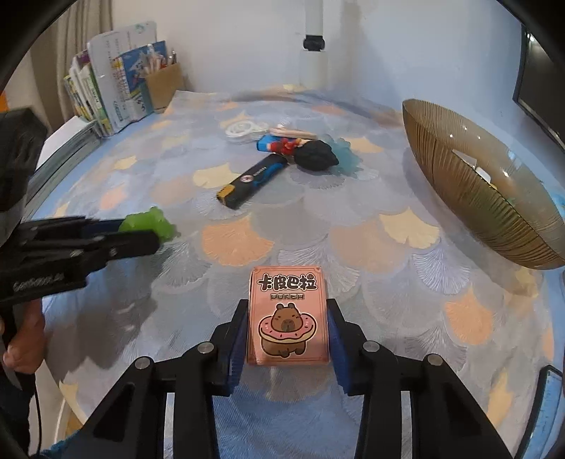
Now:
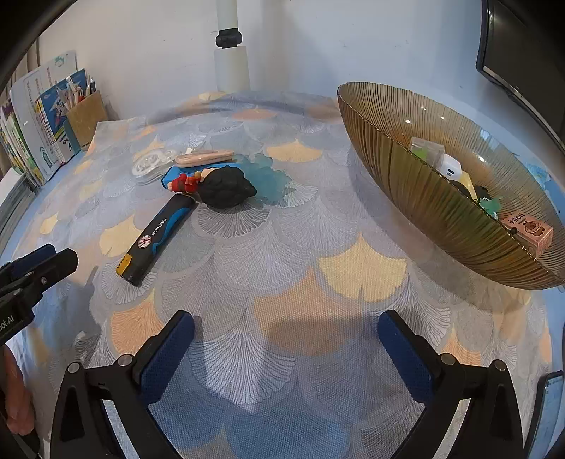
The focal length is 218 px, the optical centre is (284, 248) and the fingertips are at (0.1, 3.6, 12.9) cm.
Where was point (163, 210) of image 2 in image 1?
[262, 161]
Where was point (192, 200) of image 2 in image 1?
[286, 160]
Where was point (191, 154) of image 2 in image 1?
[284, 128]
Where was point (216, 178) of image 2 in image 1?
[312, 146]
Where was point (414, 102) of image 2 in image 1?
[458, 121]
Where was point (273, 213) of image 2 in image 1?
[347, 180]
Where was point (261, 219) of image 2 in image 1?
[339, 183]
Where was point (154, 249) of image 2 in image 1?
[255, 185]
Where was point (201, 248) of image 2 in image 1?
[293, 192]
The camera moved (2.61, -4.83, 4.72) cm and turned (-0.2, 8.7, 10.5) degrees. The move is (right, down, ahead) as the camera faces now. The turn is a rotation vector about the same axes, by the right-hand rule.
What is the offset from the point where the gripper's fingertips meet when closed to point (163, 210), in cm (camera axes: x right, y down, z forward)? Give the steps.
Match in image 1: (262, 161)
Lens distortion: too large to triangulate
Estimated depth ≈ 14.9 cm
Right of the camera ≈ -9.4 cm
Down from the camera ≈ -3.0 cm
From the fingertips = (right, down, depth) - fingertips = (-9.4, -3.0, 14.9) - (0.1, 3.6, 12.9) = (-9.5, -6.6, 2.0) cm
If I closed now, would that point be between the fingertips? no
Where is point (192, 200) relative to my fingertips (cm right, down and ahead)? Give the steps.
Match in image 1: (286, 160)
Lens distortion: too large to triangulate
Estimated depth ≈ 15.9 cm
Right of the camera ≈ -7.3 cm
Down from the camera ≈ -3.8 cm
From the fingertips = (right, down, depth) - fingertips = (-7.3, -3.8, 15.9) - (0.1, 3.6, 12.9) = (-7.4, -7.4, 3.0) cm
If I closed now, would that point be between the fingertips? no
